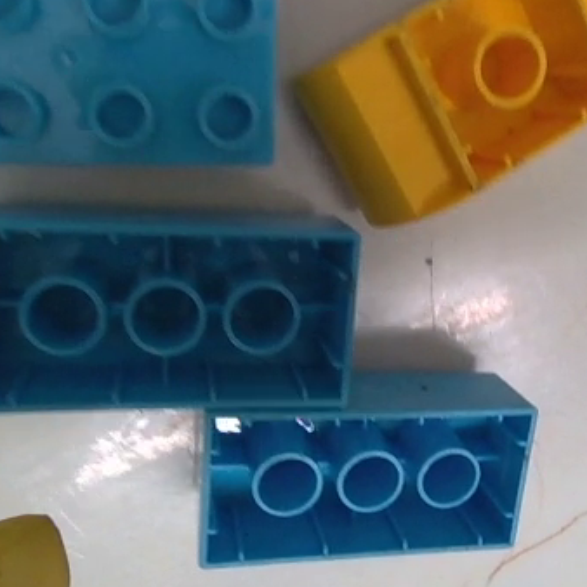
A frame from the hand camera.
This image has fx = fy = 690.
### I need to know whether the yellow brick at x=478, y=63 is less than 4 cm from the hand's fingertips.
no

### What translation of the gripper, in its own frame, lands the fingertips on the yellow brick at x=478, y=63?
right: 2.1 cm, up: 5.8 cm and forward: 5.0 cm

